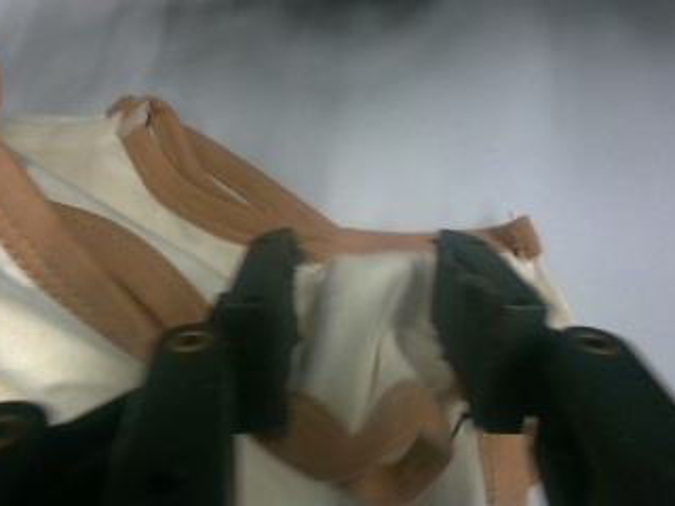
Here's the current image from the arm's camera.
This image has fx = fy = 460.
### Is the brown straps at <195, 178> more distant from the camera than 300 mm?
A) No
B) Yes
A)

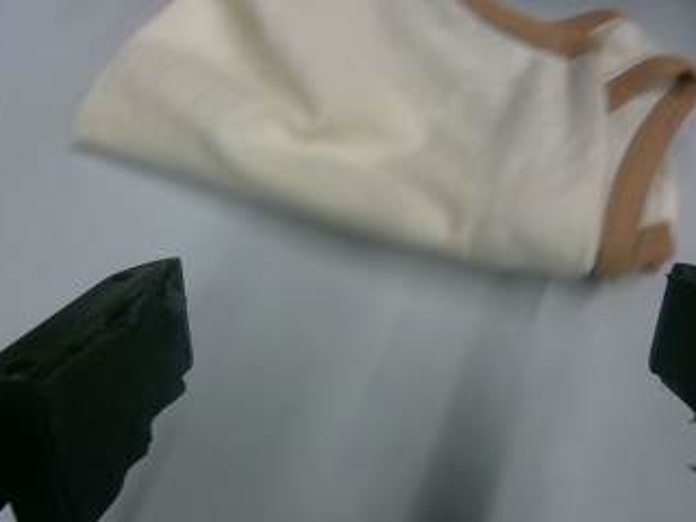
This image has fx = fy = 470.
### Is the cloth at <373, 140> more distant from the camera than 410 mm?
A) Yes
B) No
B)

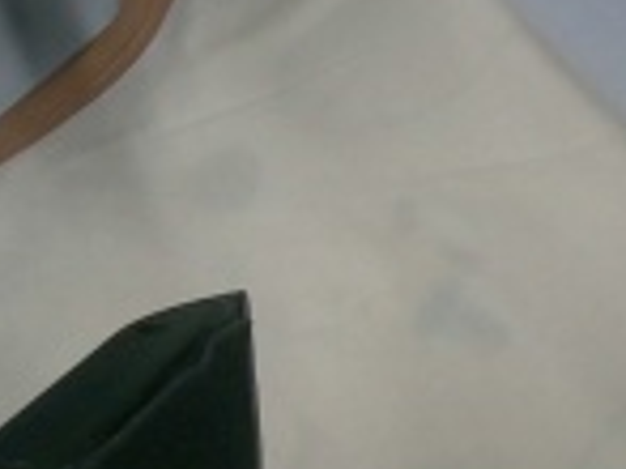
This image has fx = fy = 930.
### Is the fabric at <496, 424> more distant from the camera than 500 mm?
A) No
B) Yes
A)

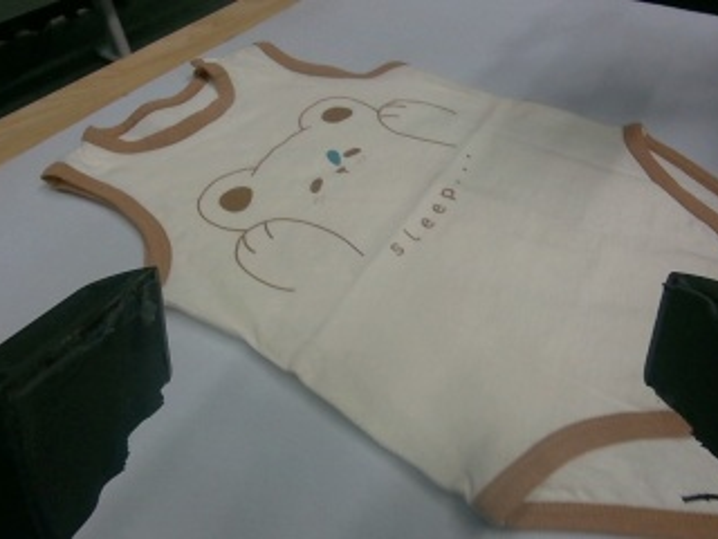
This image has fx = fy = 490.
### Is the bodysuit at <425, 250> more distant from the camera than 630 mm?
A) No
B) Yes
A)

